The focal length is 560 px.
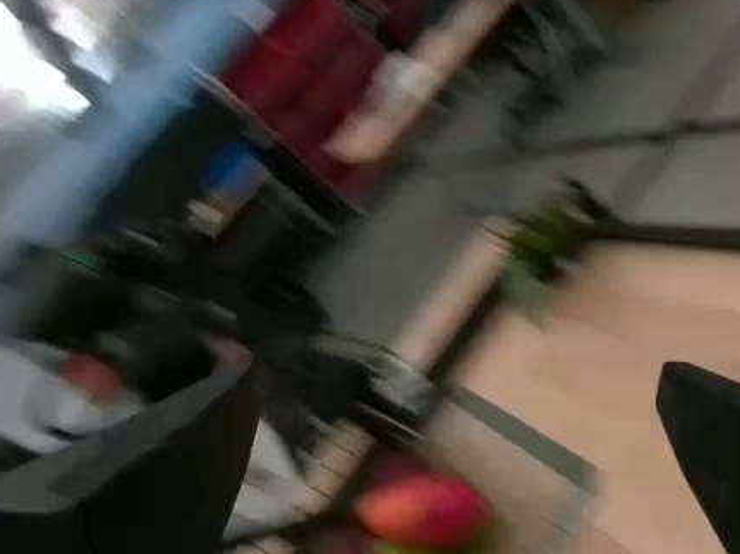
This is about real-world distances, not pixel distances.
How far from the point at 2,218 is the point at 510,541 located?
4.738 m

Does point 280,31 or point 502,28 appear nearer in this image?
point 502,28

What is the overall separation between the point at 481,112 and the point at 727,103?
2232 millimetres

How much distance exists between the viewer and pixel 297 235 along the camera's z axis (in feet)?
14.831

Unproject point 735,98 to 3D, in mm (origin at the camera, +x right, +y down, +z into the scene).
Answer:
(1393, -680, 2027)

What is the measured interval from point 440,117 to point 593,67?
163.7 cm

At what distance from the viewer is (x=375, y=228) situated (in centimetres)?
429.4

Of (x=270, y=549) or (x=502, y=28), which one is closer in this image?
(x=270, y=549)

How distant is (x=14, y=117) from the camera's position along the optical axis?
412.6cm

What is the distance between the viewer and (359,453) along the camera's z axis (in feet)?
2.572

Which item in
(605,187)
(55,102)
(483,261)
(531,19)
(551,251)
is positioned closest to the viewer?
(551,251)

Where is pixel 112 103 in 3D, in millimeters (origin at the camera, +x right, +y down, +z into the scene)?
(-1899, -1281, 4236)

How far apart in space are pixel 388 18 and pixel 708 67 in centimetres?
271.0

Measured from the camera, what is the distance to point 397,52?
4505mm

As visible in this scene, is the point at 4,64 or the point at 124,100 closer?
the point at 4,64

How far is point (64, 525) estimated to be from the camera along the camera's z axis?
0.186ft

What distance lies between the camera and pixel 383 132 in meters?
2.645

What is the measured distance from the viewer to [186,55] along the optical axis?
4279 mm

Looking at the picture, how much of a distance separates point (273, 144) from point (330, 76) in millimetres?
705

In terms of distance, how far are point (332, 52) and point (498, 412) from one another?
13.952 ft

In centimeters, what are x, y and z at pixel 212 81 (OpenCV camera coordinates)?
(-119.4, -148.8, 432.4)

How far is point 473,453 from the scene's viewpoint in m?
0.643

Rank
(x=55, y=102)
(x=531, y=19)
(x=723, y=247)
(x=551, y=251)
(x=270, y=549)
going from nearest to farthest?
(x=723, y=247)
(x=551, y=251)
(x=270, y=549)
(x=531, y=19)
(x=55, y=102)
